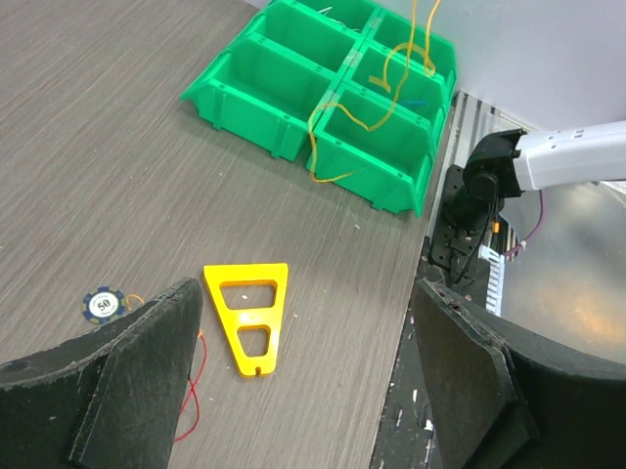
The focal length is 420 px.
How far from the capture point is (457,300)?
0.12 metres

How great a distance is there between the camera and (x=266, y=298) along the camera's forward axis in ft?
1.61

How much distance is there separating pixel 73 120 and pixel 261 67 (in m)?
0.26

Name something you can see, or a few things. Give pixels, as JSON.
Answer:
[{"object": "red wire", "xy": [193, 391]}]

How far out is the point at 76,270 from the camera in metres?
0.45

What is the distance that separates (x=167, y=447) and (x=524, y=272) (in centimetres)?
62.1

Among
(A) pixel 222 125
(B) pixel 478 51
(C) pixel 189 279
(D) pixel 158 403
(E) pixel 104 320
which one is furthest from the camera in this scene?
(B) pixel 478 51

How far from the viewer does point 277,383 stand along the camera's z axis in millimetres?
445

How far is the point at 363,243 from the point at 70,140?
0.39 meters

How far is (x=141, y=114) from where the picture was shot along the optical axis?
0.57m

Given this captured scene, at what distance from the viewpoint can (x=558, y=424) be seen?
2.47 inches

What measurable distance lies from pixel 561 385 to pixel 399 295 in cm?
49.0

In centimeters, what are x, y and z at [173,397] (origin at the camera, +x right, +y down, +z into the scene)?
(-3.9, 4.6, 11.9)

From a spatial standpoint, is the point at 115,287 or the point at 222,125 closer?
the point at 115,287

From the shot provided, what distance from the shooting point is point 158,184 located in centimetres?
52.6

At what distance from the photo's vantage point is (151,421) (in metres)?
0.10

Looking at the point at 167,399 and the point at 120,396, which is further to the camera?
the point at 167,399

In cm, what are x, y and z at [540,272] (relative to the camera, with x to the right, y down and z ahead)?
(34.5, 5.7, 63.2)
